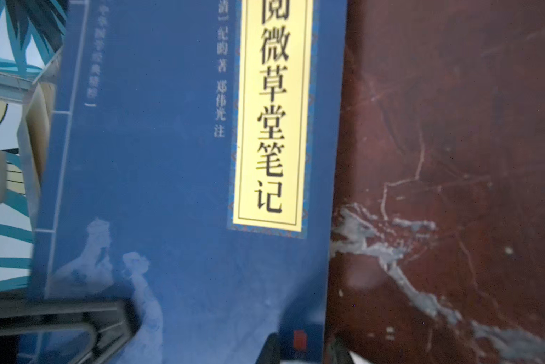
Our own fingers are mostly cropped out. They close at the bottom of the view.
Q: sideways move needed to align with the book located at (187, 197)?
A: 5.2 cm to the left
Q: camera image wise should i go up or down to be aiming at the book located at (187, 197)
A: up
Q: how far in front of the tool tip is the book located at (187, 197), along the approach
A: 3.3 cm
